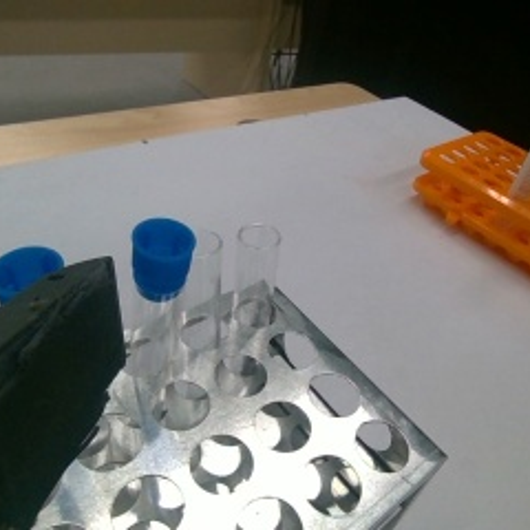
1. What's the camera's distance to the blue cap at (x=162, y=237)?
The blue cap at (x=162, y=237) is at a depth of 12.8 centimetres.
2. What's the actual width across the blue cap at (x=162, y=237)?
The span of the blue cap at (x=162, y=237) from edge to edge is 1.4 centimetres.
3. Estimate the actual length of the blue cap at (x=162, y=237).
The longest measurement of the blue cap at (x=162, y=237) is around 2.1 centimetres.
